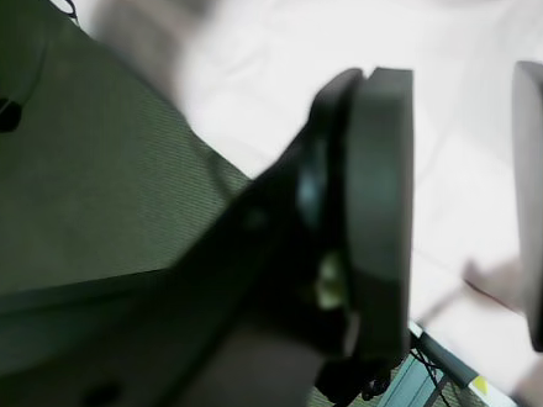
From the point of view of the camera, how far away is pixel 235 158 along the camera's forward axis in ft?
0.935

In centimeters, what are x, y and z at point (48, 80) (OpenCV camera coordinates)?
(-41.8, -24.7, 147.0)

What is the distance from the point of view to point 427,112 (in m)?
0.241

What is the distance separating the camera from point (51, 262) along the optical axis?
4.840 feet

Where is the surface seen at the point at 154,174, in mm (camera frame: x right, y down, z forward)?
(-198, -57, 1329)

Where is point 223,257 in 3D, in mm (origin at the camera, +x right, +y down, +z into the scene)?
(-5, 6, 81)

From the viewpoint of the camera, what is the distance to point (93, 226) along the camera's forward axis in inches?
55.77

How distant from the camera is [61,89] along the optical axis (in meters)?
1.454

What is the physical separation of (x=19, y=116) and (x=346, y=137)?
1.515 meters

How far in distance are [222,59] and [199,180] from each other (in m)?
0.991

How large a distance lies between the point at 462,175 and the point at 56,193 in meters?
1.314

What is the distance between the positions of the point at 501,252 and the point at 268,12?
133mm

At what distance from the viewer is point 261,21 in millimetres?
279

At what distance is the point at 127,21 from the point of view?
12.43 inches

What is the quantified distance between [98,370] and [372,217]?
38 mm

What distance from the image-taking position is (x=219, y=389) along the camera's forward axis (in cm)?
6.9

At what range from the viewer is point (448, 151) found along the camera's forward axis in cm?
23.8
